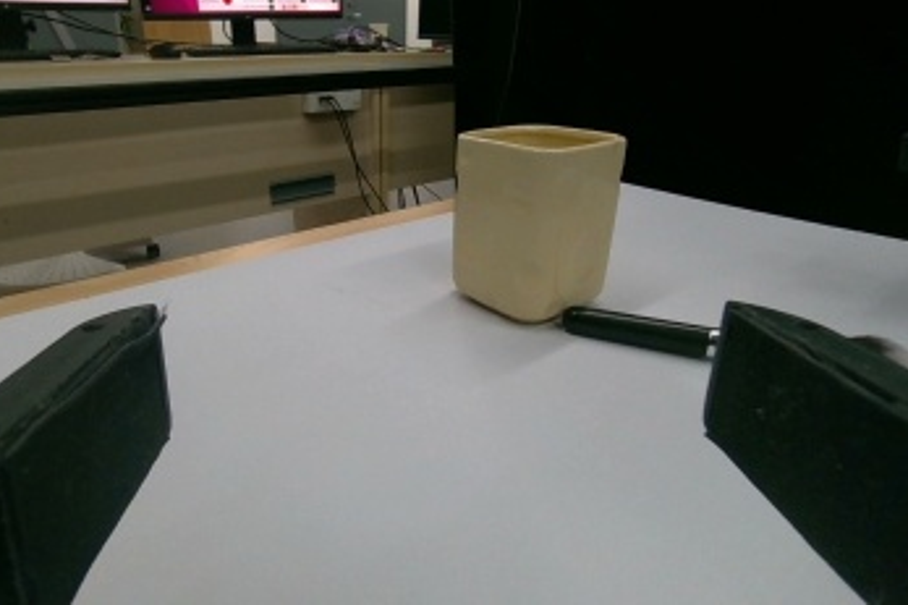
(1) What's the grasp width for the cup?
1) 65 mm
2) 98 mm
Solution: 2
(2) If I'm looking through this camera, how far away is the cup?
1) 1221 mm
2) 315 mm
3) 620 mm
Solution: 2
